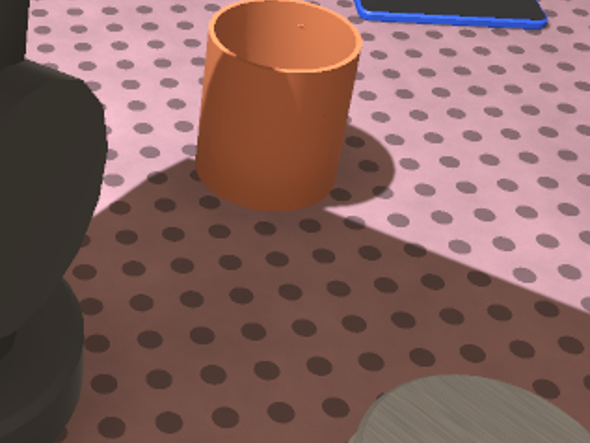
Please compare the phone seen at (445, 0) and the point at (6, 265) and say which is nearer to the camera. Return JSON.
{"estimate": "point at (6, 265)"}
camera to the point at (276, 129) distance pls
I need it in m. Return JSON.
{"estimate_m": 0.594}
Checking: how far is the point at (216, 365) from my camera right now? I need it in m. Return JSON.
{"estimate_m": 0.528}
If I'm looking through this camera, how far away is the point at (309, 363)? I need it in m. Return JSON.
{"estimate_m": 0.538}
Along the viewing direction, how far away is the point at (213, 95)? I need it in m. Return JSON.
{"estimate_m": 0.603}
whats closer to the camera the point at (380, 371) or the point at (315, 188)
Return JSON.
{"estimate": "point at (380, 371)"}
